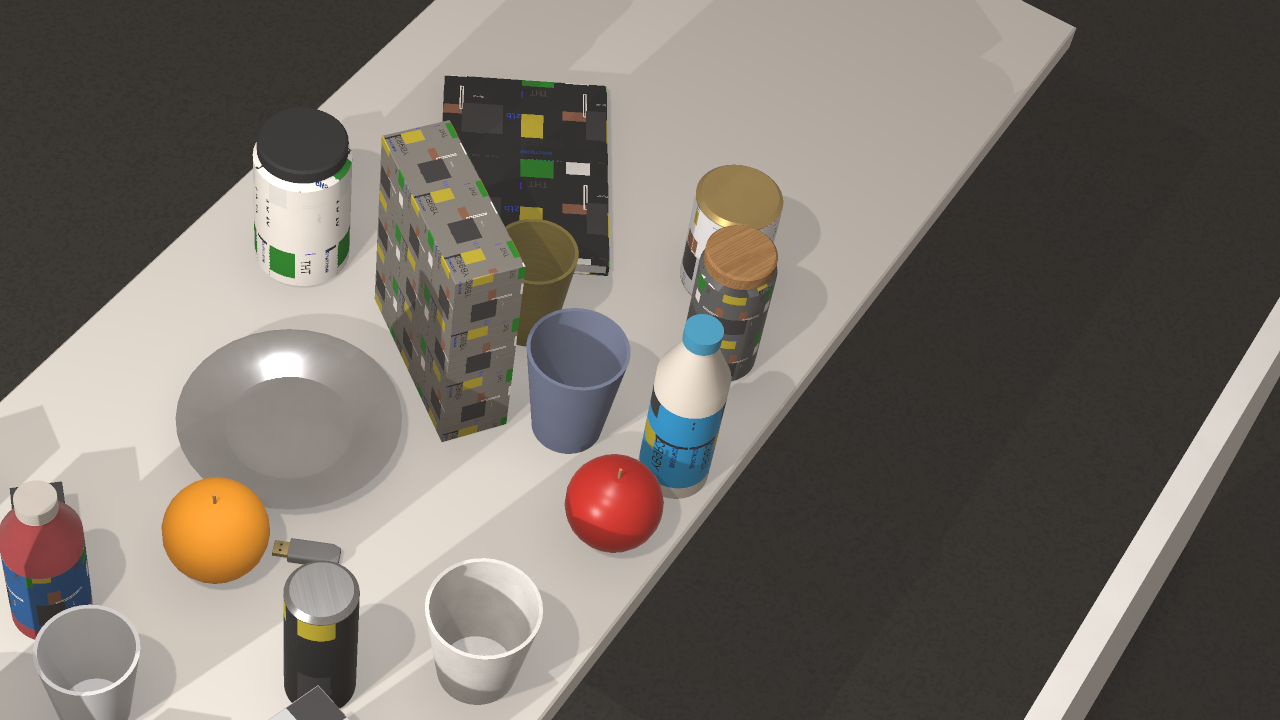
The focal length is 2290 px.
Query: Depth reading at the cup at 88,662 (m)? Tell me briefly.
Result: Around 1.67m.
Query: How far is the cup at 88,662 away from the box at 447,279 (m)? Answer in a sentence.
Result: That's roughly 0.38m.
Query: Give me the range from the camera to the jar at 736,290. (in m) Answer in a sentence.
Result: I'd say 1.83m.
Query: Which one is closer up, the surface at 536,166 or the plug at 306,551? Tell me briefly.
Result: Going with the plug at 306,551.
